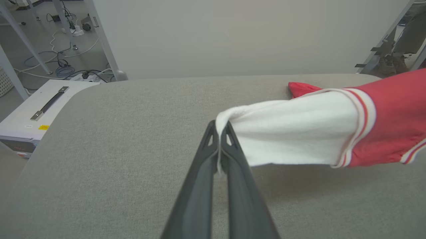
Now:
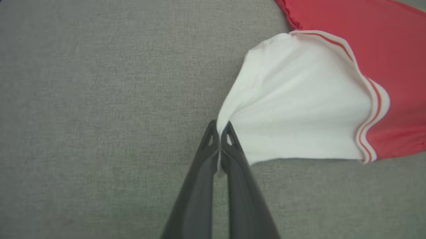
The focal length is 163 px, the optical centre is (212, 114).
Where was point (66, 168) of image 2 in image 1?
[106, 167]
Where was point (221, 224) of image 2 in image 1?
[177, 188]
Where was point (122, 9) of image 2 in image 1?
[137, 100]
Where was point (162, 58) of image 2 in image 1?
[154, 119]
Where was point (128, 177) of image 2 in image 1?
[135, 169]
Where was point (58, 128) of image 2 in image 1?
[104, 151]
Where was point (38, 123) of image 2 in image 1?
[94, 150]
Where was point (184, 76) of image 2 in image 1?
[164, 126]
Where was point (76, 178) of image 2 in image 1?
[111, 171]
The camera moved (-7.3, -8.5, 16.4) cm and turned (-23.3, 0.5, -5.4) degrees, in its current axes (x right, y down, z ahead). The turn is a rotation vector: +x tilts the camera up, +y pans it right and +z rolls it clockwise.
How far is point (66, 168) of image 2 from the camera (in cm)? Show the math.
Same point in image 1: (106, 167)
Lens distortion: too large to triangulate
Estimated depth ≈ 12.6 cm
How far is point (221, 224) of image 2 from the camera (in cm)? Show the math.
Same point in image 1: (177, 188)
Lens distortion: small
Without the rotation = (177, 188) rotated by (23.3, -0.5, 5.4) degrees = (175, 114)
Shift in y = 114 - 224 = -110 px
Pixels from centre = 114 - 114 = 0 px
Depth = (focal length · move down - pixels from centre · move ahead) / shift = (163 · (-8.5) - 0 · 16.4) / (-110) = (-1385.5 - 0) / (-110) = -1385.5 / (-110) = 12.6 cm
